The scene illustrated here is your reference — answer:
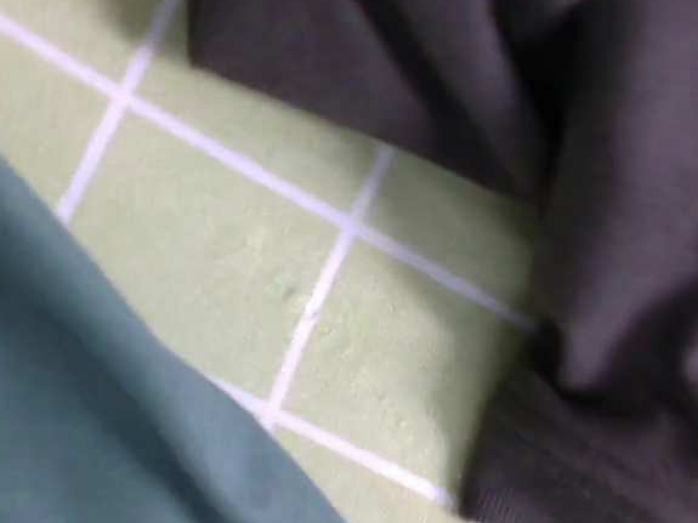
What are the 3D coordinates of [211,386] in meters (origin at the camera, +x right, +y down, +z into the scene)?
(-0.024, 0.021, 0.187)

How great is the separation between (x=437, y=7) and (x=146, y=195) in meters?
0.058

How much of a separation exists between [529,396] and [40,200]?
9.5 cm

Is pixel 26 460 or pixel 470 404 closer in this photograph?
pixel 26 460

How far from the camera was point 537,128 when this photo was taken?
0.625ft

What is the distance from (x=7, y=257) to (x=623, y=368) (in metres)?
0.108

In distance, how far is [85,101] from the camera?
187 millimetres

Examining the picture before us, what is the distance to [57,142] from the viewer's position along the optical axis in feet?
0.606

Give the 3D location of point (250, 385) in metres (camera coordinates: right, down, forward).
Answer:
(-0.017, 0.022, 0.193)

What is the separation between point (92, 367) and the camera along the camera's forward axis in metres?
0.182

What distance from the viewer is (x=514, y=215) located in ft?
0.705

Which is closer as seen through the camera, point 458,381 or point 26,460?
point 26,460

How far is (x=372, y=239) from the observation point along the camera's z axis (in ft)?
0.667

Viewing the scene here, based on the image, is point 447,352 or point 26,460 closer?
point 26,460

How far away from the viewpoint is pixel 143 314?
187 millimetres

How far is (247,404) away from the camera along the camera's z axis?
0.192m

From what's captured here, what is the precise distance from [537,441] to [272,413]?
50 mm

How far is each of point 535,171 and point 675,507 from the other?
0.066 meters

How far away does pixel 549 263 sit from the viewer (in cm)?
19.1

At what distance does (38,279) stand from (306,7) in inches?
2.51

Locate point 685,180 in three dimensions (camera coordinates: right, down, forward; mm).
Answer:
(55, -13, 183)
